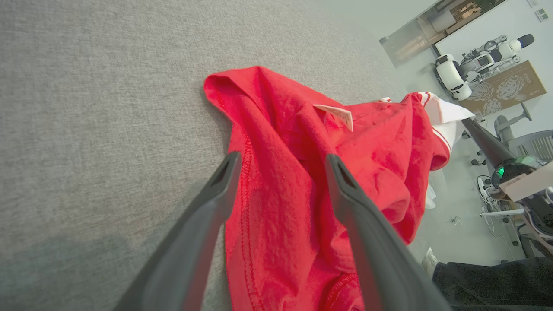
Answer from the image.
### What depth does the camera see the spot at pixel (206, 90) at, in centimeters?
14.5 cm.

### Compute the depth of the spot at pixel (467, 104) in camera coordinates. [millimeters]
3088 mm.

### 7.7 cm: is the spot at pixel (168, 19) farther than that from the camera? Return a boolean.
True

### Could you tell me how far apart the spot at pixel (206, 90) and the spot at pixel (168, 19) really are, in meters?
0.065 m.

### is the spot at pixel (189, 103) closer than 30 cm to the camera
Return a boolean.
True

